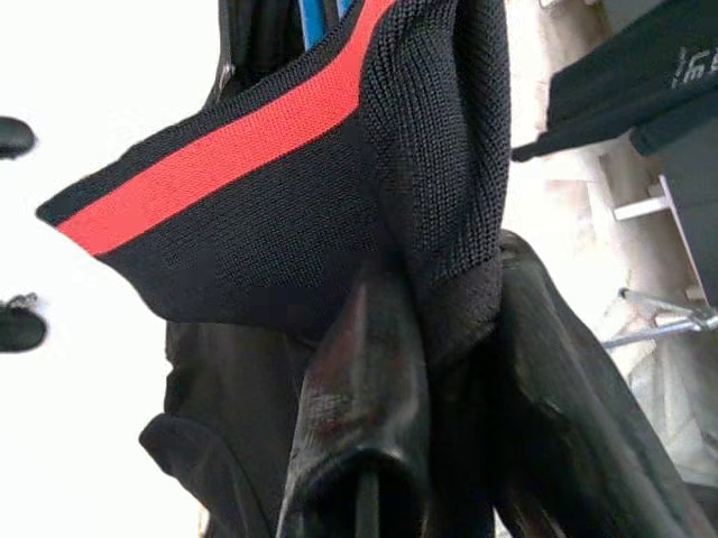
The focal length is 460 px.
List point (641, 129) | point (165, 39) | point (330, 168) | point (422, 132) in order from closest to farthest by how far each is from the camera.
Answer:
point (422, 132) < point (330, 168) < point (165, 39) < point (641, 129)

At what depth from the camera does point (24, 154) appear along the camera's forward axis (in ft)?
2.441

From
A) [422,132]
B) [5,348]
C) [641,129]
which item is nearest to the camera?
[422,132]

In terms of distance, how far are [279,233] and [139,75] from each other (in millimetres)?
896

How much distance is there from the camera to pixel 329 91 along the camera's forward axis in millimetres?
89

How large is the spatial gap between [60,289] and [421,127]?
2.788ft

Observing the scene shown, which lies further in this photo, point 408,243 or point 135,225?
point 135,225

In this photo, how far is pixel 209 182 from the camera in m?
0.105

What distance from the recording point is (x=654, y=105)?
1144mm

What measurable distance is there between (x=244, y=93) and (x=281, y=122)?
1.1 cm

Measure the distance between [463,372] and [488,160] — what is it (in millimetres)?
31

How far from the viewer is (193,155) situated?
104mm

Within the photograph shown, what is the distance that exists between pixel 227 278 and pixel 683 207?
1.414 meters

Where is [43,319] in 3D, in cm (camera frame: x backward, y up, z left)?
(-73.0, -9.4, 51.3)

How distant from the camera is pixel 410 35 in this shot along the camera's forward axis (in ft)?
0.217

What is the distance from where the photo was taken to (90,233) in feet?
0.379

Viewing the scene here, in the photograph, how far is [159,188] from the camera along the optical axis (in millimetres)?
108

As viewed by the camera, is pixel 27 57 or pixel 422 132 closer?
pixel 422 132

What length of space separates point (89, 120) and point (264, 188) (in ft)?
2.824

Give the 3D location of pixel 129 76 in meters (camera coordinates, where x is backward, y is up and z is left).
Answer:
(-0.831, 0.342, 0.424)

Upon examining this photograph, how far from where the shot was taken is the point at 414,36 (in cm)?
6.6

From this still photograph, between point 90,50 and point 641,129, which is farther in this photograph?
point 641,129

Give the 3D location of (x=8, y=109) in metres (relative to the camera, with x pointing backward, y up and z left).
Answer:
(-0.743, 0.252, 0.578)
